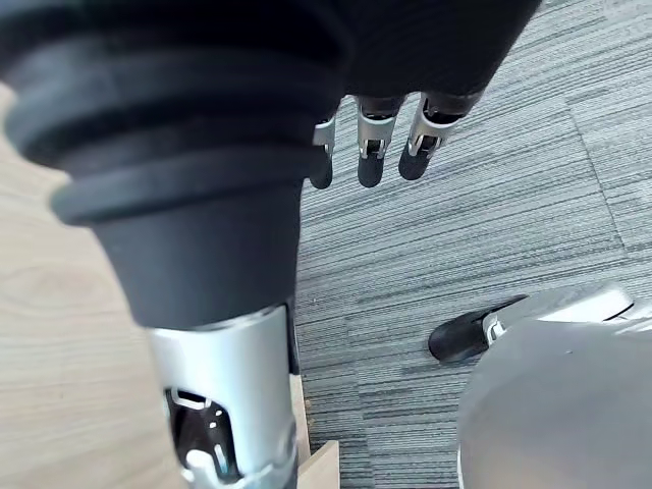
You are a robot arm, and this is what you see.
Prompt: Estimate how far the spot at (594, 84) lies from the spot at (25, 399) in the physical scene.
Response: About 84 centimeters, straight-line.

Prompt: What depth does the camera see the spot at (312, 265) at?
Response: Somewhere near 70 centimeters.

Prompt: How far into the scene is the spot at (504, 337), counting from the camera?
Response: It's 20 centimeters away.

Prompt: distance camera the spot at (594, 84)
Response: It's 51 centimeters away.

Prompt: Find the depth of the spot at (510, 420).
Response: Depth: 12 centimeters.

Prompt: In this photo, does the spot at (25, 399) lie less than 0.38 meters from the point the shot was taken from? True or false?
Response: true

